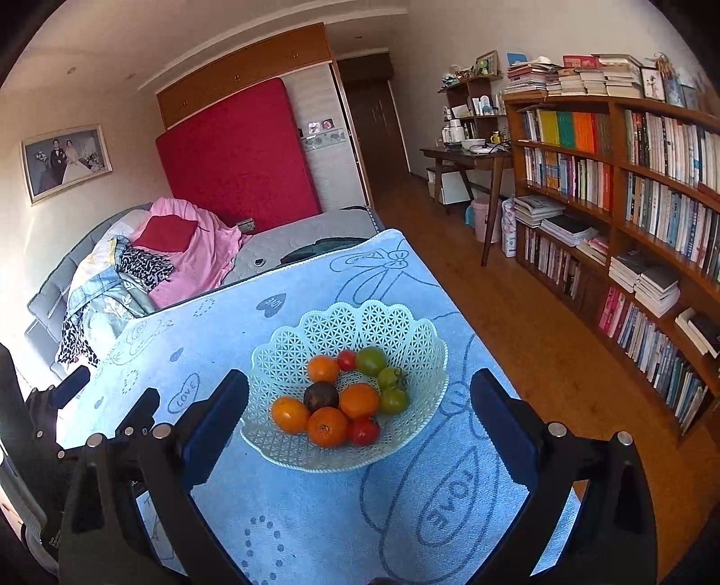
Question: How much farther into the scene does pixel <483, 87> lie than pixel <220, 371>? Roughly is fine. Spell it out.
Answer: one hundred fifteen centimetres

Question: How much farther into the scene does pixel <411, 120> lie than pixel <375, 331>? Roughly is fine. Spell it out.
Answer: three hundred fifty-six centimetres

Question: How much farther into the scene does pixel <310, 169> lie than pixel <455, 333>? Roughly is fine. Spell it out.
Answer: two hundred seventy-six centimetres

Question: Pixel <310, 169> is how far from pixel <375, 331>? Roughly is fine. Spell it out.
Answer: three hundred twenty-three centimetres

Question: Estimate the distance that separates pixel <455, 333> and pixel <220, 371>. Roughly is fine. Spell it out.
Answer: thirty-five centimetres

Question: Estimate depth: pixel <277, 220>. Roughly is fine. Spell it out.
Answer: three hundred four centimetres

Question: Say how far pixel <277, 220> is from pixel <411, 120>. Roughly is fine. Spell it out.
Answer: two hundred eighty-seven centimetres

